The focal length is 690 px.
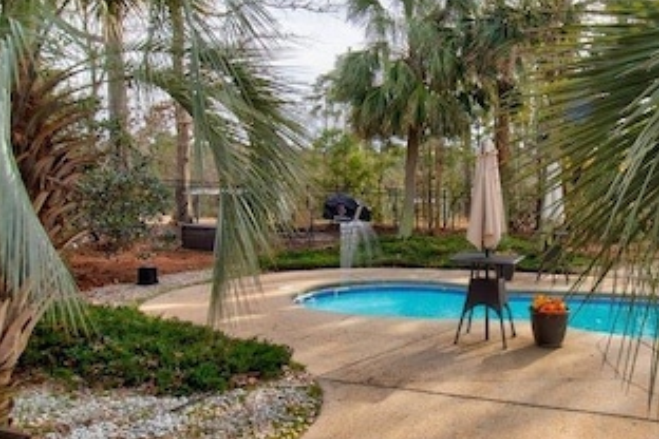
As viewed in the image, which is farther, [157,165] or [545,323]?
[157,165]

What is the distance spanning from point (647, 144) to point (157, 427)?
162 inches

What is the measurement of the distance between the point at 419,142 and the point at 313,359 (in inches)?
375

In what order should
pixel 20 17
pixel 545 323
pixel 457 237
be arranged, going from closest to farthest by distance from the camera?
pixel 20 17, pixel 545 323, pixel 457 237

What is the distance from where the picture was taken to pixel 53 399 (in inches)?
223

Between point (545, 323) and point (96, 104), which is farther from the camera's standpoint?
point (545, 323)

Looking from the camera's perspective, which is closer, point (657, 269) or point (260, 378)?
point (657, 269)

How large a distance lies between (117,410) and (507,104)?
160 inches

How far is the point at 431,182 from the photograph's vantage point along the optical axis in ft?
56.8

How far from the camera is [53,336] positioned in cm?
689

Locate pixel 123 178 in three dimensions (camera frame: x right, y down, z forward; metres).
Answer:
(-3.18, -0.65, 11.69)

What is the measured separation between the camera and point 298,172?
377 cm

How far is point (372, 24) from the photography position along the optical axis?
14.7 meters

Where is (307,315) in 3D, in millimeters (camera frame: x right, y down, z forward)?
(-230, 1173, 8578)

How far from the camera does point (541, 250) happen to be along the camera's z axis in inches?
86.0

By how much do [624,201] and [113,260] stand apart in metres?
12.7

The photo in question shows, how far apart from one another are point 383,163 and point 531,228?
15.8 meters

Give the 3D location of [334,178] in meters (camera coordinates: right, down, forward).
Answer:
(0.22, -1.07, 18.26)

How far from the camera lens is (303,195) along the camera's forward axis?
3.81 meters

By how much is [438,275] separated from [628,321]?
980 centimetres

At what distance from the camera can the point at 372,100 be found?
14500mm

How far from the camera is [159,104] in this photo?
3958 mm

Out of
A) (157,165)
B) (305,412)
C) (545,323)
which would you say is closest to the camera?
(305,412)
